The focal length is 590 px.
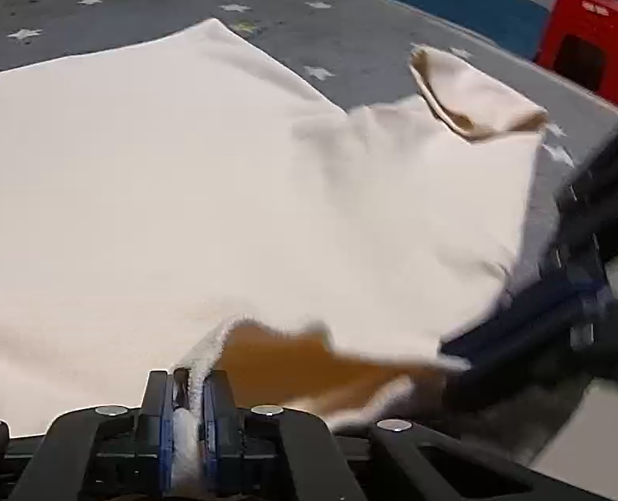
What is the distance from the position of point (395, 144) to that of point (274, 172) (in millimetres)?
67

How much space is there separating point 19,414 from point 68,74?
0.888ft

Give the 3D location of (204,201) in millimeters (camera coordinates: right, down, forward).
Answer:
(-48, -23, 268)

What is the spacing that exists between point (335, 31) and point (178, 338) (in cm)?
36.9

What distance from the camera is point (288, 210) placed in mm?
268

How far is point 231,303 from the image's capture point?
218 millimetres

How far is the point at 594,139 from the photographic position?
1.300 feet

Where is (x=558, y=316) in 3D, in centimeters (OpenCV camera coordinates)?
(7.3, 1.9, 15.7)

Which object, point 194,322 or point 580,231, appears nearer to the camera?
point 580,231

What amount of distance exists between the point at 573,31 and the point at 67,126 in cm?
175.3

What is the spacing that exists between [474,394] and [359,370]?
38mm

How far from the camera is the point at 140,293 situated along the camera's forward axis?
216 mm

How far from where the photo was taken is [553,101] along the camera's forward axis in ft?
1.438

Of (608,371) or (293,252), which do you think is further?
(293,252)

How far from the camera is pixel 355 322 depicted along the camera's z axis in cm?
21.6

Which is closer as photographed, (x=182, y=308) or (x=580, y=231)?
(x=580, y=231)

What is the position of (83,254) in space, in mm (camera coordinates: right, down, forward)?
(-93, 2, 229)

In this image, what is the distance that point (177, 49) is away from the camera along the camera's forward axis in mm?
399

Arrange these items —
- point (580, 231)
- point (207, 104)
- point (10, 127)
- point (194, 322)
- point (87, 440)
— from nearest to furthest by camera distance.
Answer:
point (87, 440) → point (580, 231) → point (194, 322) → point (10, 127) → point (207, 104)

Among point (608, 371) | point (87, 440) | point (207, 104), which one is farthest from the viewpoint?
point (207, 104)

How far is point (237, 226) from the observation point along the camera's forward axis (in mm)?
256

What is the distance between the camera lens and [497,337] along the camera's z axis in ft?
0.574

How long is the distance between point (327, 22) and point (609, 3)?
60.37 inches
